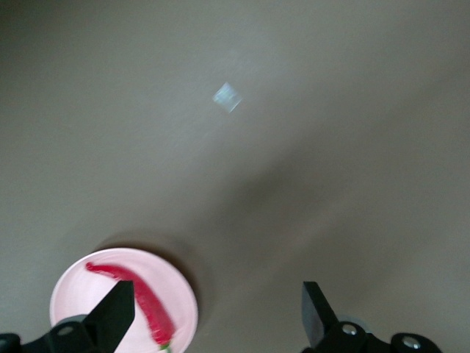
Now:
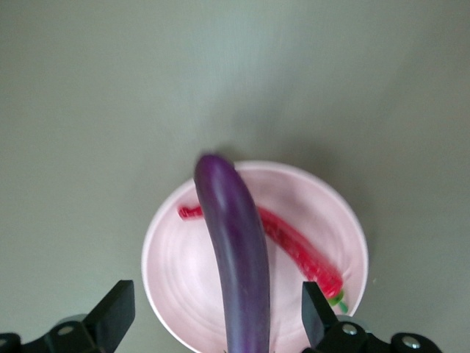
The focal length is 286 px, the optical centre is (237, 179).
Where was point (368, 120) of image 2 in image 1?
[213, 245]
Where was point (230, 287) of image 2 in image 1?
hidden
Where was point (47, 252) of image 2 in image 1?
out of view
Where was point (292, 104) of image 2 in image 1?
[171, 224]
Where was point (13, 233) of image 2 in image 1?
out of view
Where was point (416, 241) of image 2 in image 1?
[228, 322]
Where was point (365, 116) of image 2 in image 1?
[212, 242]
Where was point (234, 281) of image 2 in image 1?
hidden
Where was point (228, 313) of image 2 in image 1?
hidden
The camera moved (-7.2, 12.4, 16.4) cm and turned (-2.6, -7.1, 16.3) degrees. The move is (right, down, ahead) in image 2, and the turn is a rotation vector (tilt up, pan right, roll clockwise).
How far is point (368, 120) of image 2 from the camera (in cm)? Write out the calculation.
Same point in image 1: (213, 245)
Lens distortion: small
With the camera's turn undone = (213, 245) rotated by (2.6, 7.1, -16.3) degrees = (266, 231)
Disparity in y = 231 - 120 = 111 px
Pixels from centre = 231 - 179 = 52 px
Depth = (focal length · move down - pixels from centre · move ahead) / disparity = (286 · 12.4 - 52 · 16.4) / 111 = (3546.4 - 852.8) / 111 = 2693.6 / 111 = 24.3 cm
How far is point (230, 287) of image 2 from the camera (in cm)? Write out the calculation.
Same point in image 1: hidden, so can't triangulate
Estimated depth ≈ 21.7 cm
